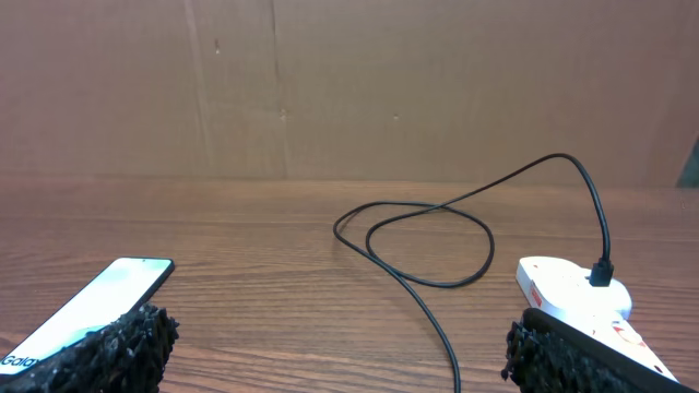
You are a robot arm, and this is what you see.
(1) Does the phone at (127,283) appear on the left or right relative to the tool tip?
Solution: Left
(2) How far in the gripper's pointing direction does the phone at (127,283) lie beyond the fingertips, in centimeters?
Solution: 23 centimeters
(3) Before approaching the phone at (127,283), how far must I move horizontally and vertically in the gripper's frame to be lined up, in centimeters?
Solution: Left 24 centimeters, then down 17 centimeters
